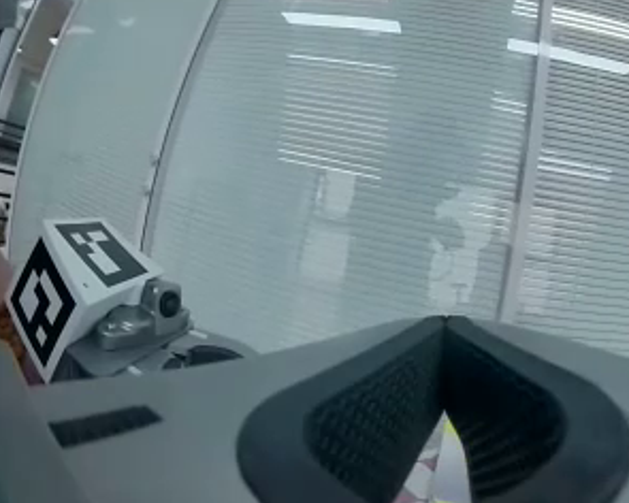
### Can you measure the spot at 273,99 to the spot at 282,226?
(A) 14in
(B) 29in
(C) 3in
(D) 7in
A

### Any idea how far the spot at 288,265 is from the spot at 510,167?
(A) 46in
(B) 24in
B

### Taking 80in as the threshold, is the spot at 299,150 beyond it from the camera?
(A) No
(B) Yes
A

### Guess how far the spot at 288,265 is from the lens.
(A) 35in
(B) 21in
A

### Depth estimate for the spot at 563,41, please.
(A) 10in
(B) 2in
(C) 21in
(D) 4in
C

